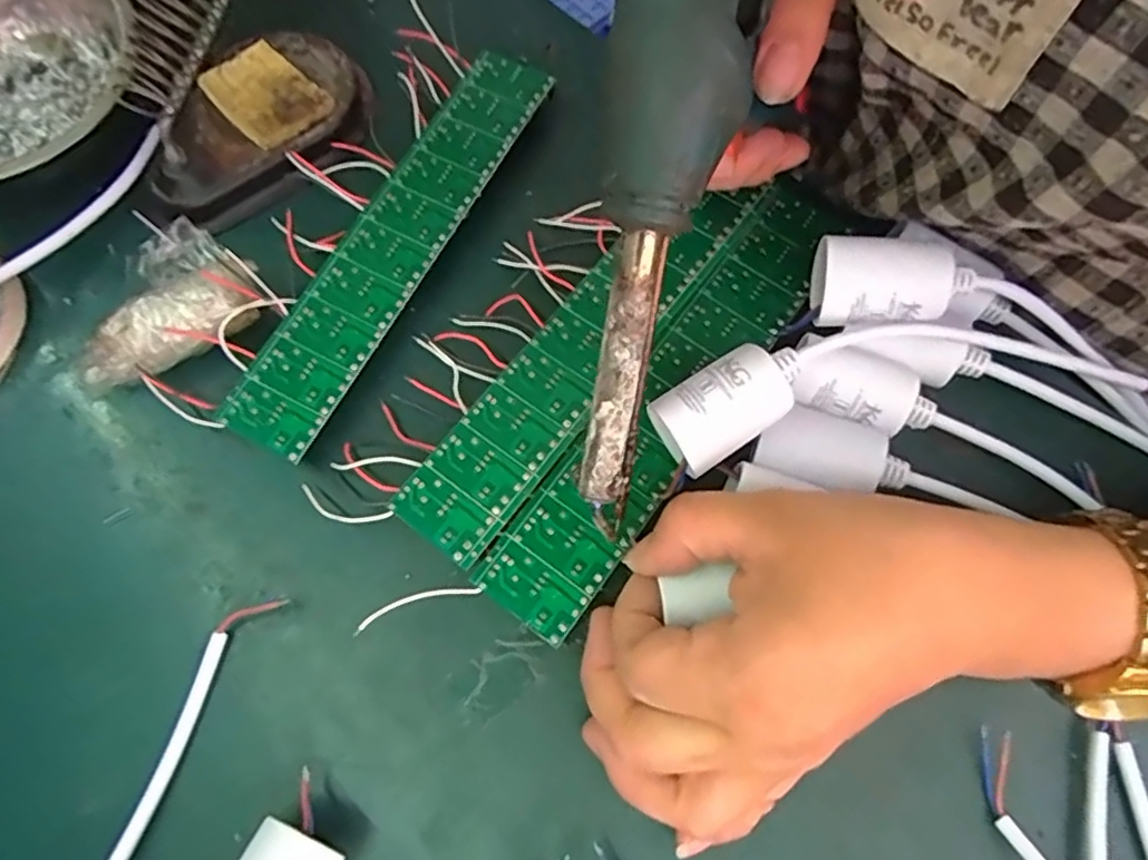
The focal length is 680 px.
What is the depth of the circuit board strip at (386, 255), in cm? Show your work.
Edge pixels: (524, 62), (255, 441)
True span ~ 19.5 cm
Span in the image = sqrt((524 - 255)**2 + (441 - 62)**2) = 465 px
Depth = focal length * true span / span in the image = 680 * 19.5 / 465 = 28.5 cm
